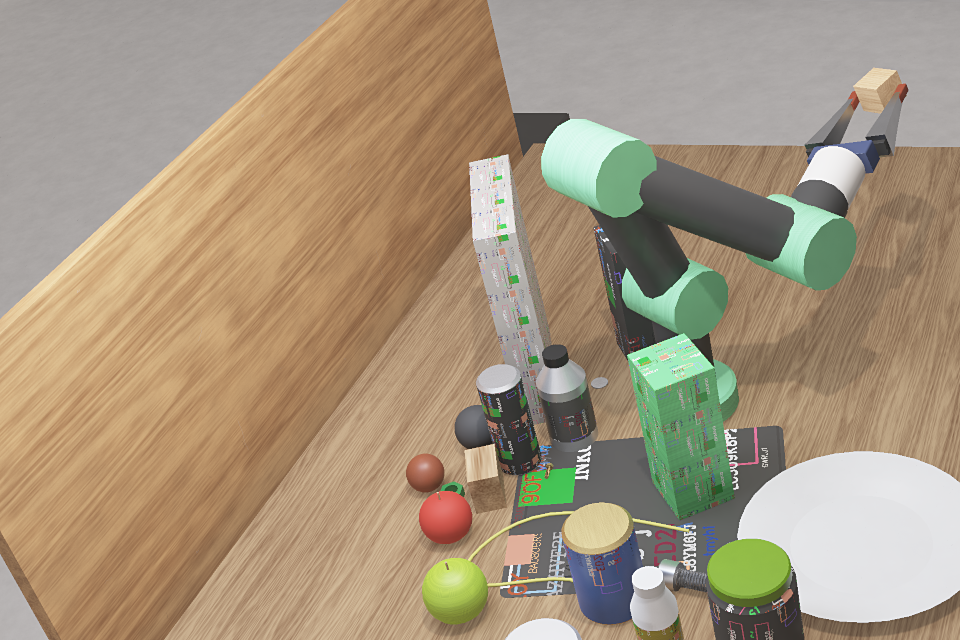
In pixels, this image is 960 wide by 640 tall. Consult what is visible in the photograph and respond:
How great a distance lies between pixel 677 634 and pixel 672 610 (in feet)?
0.105

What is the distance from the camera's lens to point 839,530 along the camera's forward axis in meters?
1.477

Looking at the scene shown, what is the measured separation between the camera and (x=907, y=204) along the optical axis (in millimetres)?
1965

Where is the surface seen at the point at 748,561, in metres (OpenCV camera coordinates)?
(0.252, 0.227, 1.312)

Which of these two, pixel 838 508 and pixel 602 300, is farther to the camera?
pixel 602 300

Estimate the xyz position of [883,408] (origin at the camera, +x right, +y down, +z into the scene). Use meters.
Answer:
(0.470, 0.103, 1.626)

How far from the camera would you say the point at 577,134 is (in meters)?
1.458

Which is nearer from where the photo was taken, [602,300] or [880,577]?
[880,577]

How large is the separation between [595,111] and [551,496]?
8.446 feet

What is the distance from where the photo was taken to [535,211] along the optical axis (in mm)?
2179

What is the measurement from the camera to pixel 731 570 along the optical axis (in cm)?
130.8

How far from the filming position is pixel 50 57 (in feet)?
17.990

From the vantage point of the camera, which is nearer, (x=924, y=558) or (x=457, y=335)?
(x=924, y=558)

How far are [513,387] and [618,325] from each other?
248mm

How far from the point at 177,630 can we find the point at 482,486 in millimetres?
382

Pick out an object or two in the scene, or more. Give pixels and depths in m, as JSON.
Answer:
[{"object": "block", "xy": [877, 89], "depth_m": 1.674}]

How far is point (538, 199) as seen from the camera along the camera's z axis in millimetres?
2208

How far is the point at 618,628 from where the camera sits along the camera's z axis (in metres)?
1.439
